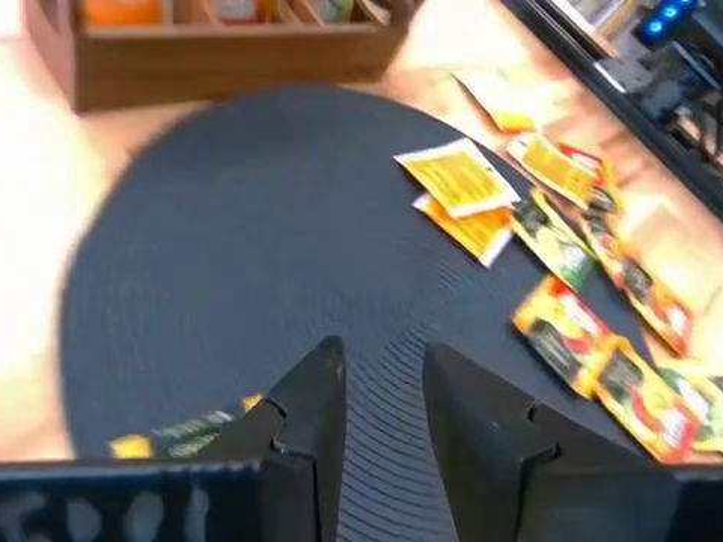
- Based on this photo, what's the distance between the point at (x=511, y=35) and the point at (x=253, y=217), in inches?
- Approximately 18.0 in.
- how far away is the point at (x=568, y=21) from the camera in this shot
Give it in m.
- Approximately 0.634 m.
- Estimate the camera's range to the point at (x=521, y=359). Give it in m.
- Approximately 0.310 m.
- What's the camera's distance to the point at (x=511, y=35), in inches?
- Approximately 22.9 in.
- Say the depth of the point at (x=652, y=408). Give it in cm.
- Approximately 33.6 cm.
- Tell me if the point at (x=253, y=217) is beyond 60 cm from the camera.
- No.
